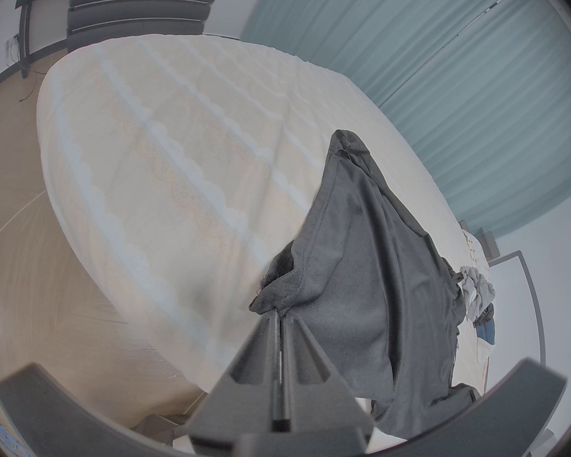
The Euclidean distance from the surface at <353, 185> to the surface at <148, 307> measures 26 cm.
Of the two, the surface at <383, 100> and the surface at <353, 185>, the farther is the surface at <383, 100>.
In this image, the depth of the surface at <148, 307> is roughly 9 cm.
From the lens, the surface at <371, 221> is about 22 cm away.
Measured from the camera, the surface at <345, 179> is 23 cm away.
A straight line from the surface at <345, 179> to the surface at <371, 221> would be 7 cm long.
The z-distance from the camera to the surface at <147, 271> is 9 cm.
